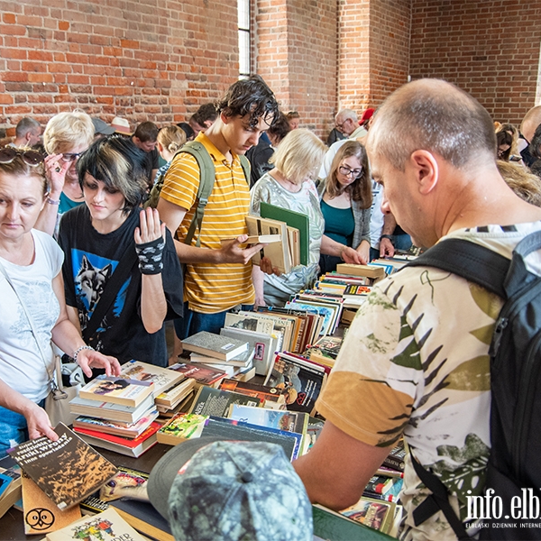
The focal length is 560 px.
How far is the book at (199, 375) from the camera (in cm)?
206.8
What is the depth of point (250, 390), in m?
1.95
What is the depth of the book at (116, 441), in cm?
168.4
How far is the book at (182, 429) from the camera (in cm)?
170.3
